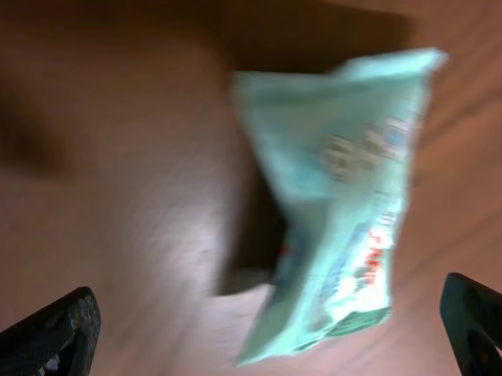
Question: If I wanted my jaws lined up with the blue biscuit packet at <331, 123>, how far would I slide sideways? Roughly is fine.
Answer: Best guess: 27mm right.

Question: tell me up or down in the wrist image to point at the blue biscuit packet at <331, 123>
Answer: Move up in the image.

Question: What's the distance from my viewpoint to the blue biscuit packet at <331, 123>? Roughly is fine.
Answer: The depth is 131mm.

